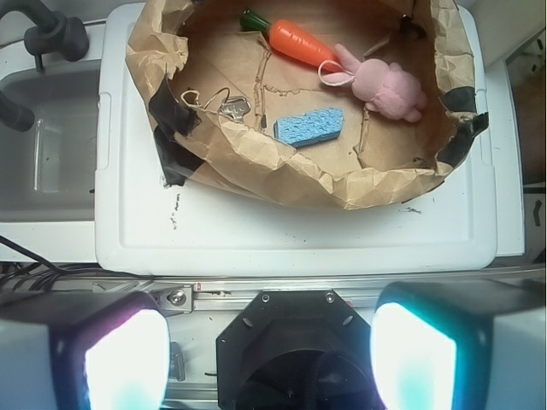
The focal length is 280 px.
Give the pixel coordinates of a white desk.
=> [282, 230]
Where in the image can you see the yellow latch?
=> I can't see the yellow latch here.
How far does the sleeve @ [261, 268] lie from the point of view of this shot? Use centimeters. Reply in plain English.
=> I don't see the sleeve anywhere in the frame.
